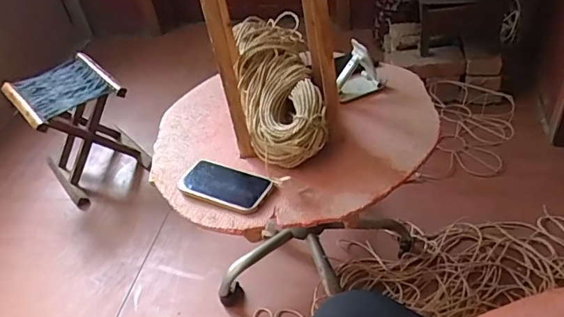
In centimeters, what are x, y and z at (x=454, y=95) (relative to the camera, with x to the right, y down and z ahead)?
(55.6, -20.0, 154.4)

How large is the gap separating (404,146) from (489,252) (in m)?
0.454

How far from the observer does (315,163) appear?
84.4cm

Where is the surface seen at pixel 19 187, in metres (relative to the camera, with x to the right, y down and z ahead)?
(-0.795, 0.090, 1.501)

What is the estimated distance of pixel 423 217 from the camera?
1.363 metres

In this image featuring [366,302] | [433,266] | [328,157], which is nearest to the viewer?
[366,302]

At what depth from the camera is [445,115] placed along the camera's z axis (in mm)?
1454

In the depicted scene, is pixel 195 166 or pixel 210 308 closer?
pixel 195 166

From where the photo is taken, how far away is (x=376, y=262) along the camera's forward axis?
113.8 cm

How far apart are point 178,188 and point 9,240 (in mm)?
771

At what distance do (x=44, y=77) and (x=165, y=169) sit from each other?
0.770 m

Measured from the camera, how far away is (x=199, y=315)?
109.0cm

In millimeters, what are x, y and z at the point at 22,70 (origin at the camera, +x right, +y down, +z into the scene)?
(-970, -325, 1889)

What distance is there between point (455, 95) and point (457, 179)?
1.097 feet

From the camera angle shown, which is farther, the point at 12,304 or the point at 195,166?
the point at 12,304

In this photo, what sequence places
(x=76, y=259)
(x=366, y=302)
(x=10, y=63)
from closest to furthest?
(x=366, y=302), (x=76, y=259), (x=10, y=63)

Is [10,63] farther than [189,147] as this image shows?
Yes

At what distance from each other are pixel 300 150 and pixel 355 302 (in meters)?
0.338

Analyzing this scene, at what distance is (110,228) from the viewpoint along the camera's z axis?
1350mm

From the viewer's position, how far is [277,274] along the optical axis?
1.143 meters

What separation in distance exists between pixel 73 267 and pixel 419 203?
3.108ft

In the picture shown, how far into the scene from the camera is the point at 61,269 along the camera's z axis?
4.058 ft

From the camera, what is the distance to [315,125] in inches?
31.92
